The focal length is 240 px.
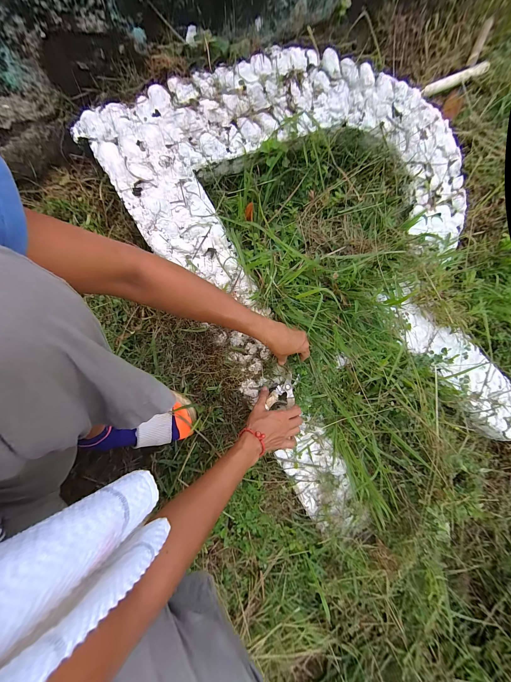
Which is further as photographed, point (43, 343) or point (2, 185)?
point (2, 185)

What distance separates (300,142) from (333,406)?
603mm

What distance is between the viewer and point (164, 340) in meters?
0.480

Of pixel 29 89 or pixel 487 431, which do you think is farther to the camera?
pixel 487 431

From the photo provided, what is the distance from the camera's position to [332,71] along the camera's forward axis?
1.695 feet

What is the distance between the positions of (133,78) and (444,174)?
0.704 meters

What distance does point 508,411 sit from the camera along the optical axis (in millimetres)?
717

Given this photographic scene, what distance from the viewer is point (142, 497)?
0.235m

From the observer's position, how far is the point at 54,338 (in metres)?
0.138

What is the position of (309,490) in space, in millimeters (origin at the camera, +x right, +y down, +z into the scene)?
(132, 367, 595)

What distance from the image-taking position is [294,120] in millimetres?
472

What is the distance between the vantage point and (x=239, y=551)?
56.3cm

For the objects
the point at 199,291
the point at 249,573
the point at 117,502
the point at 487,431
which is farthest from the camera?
the point at 487,431

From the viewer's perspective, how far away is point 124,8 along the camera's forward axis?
1.310ft

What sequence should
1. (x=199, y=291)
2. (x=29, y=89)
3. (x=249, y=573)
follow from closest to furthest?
(x=199, y=291)
(x=29, y=89)
(x=249, y=573)

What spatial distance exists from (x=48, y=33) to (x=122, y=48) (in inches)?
4.23

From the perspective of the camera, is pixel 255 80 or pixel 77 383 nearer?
pixel 77 383

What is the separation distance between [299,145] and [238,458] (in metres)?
0.654

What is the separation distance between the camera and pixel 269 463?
0.563m

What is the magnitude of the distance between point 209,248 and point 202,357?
0.221 m

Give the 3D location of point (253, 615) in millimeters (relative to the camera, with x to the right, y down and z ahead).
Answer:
(-4, 620, 548)

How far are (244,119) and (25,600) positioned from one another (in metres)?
0.695

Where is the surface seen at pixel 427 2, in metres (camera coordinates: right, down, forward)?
(0.432, -0.849, 0.608)
